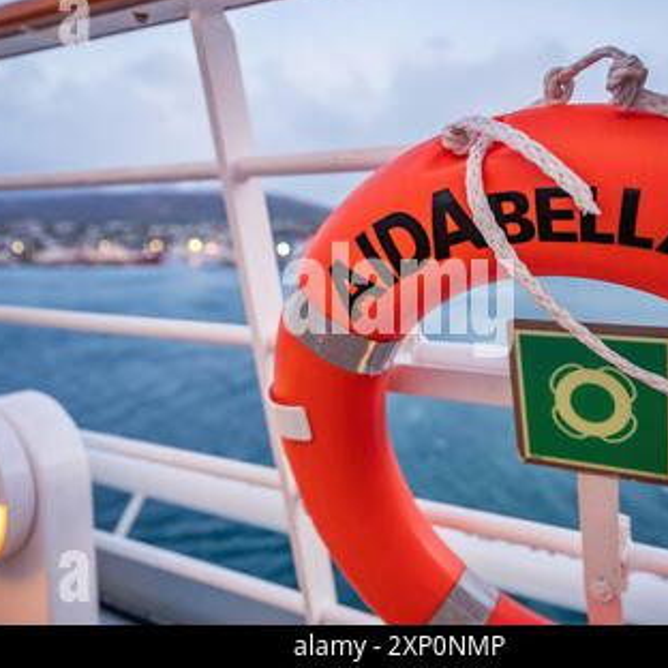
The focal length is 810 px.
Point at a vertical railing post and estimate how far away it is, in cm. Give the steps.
Position in the image: (255, 275)
Endpoints: (208, 9), (315, 621)
Size in pixels = √((315 - 208)² + (621 - 9)²) = 621 px
True size ≈ 83.0 cm
Distance = focal length · true size / size in pixels = 810 · 83.0 / 621 = 108.3 cm
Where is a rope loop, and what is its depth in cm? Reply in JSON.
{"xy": [647, 99], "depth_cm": 72.0}
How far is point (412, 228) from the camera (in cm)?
78.1
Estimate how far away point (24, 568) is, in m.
1.215
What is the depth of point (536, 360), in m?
0.875
